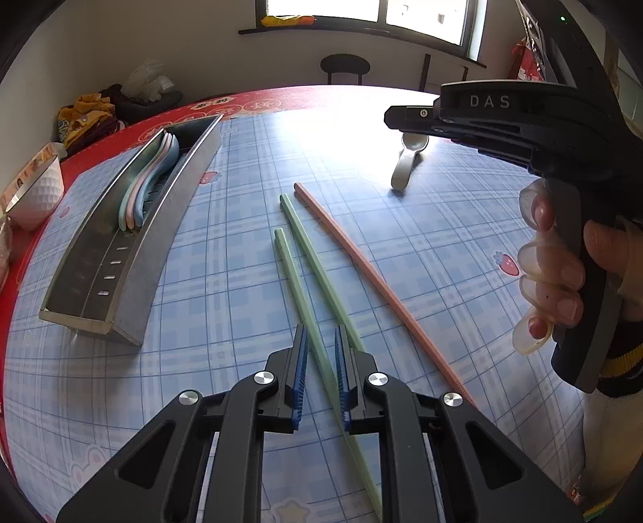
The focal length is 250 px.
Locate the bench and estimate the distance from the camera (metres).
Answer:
(225, 290), 0.153 metres

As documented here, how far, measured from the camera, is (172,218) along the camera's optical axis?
0.17 metres

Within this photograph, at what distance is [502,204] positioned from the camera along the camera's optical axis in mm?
226

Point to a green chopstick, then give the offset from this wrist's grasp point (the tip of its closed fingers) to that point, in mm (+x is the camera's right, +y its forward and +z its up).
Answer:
[306,306], offset (-8, 15, 12)

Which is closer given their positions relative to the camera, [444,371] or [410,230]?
[444,371]

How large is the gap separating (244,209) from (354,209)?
9.3cm

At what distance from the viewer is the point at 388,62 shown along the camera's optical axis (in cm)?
98.2

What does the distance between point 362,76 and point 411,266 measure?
4.470 feet

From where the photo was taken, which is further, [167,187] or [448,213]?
[448,213]

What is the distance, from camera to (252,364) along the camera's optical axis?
0.13 meters

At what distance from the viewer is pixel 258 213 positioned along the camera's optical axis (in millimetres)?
197

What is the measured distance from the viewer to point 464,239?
187 millimetres

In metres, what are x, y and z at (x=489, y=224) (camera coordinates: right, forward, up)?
(0.169, 0.202, 0.043)

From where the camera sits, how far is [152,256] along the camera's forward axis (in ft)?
0.46

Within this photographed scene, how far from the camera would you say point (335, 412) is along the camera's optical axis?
0.366ft

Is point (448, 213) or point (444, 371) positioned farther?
point (448, 213)

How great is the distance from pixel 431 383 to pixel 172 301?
17.1 cm

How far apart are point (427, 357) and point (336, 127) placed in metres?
0.31

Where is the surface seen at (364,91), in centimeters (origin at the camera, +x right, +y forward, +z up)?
(10.5, 46.9, 41.5)
